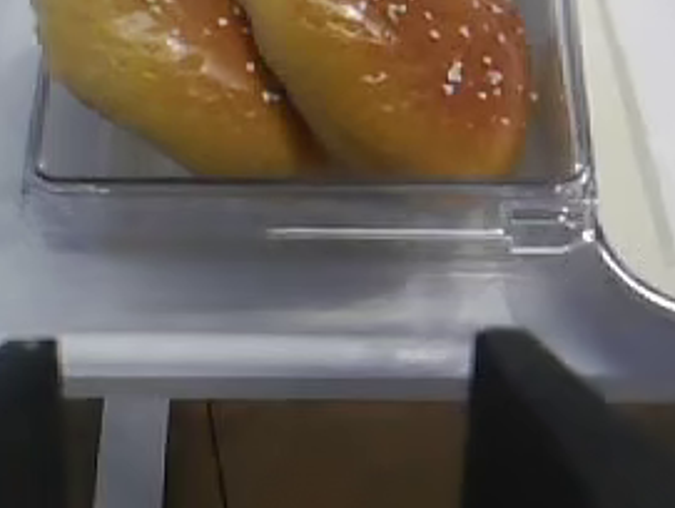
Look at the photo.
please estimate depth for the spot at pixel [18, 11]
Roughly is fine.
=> 36 centimetres.
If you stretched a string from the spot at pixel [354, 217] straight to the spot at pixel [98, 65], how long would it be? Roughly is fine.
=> 7 centimetres.
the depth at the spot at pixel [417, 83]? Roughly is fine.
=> 27 centimetres.
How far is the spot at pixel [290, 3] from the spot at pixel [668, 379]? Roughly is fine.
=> 14 centimetres.
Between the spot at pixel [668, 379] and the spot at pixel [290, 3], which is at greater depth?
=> The spot at pixel [668, 379].
